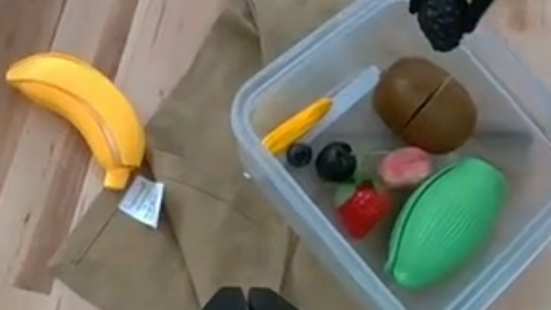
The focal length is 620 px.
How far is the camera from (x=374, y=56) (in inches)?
16.90

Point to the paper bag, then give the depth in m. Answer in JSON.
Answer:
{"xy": [215, 188], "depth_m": 0.367}

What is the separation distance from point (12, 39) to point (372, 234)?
258 millimetres

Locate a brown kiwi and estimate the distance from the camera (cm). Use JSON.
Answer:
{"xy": [425, 98], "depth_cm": 39.4}

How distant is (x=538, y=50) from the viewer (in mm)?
501

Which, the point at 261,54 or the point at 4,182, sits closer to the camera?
the point at 4,182

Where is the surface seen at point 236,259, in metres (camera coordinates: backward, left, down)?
(-0.356, 0.023, 0.060)

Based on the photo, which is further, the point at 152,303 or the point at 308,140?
the point at 308,140

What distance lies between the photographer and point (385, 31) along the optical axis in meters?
0.41

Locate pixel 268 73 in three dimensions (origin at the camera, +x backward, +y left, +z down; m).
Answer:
(-0.341, 0.005, -0.043)

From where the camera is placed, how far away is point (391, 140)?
422 mm

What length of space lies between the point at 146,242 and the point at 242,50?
147 mm

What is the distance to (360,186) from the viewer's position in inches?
15.39

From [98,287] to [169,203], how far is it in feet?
0.21

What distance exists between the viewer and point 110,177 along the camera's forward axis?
35.6cm

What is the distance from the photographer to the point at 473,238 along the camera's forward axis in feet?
1.23

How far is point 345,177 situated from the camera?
38.9 cm

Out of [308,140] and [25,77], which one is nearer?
[25,77]

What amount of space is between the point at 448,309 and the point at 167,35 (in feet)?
0.80
